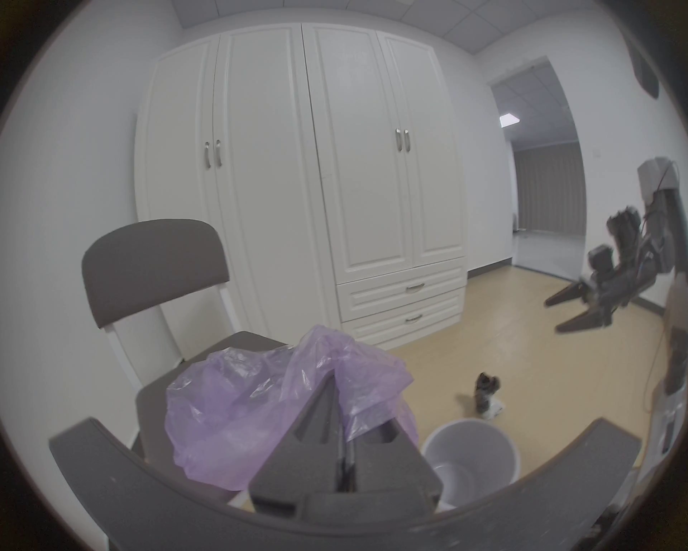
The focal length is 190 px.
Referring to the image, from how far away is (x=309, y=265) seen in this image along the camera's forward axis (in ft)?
2.448

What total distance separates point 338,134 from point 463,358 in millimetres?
1191

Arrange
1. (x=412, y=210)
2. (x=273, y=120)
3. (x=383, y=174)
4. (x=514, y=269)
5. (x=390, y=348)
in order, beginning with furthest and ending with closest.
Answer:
(x=514, y=269) > (x=390, y=348) > (x=412, y=210) > (x=383, y=174) > (x=273, y=120)

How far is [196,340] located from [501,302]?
78.84 inches

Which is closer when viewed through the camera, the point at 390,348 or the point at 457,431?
the point at 457,431

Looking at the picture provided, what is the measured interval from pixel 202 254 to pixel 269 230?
0.283m

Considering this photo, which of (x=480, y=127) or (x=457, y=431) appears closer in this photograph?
(x=457, y=431)

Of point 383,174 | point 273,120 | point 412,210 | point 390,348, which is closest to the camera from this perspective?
point 273,120

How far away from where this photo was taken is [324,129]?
62.2cm

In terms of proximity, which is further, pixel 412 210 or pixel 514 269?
pixel 514 269

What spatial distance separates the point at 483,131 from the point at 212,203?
8.336 ft

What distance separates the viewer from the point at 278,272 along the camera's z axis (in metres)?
0.720

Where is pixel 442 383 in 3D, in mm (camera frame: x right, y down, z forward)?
(436, 474, 691)

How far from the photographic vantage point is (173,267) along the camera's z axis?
1.194 feet

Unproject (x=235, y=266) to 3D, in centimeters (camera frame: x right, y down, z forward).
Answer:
(-42.6, -4.0, 66.7)

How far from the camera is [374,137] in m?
0.680

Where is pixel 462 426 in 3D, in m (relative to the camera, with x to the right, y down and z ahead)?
(0.293, 0.368, 0.326)

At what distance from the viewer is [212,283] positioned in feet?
1.524

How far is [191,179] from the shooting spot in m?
0.535

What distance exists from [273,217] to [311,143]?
13.14 inches

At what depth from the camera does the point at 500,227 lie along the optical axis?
1745 mm

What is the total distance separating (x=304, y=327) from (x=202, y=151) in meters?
0.847

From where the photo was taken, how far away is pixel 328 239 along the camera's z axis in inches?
29.27
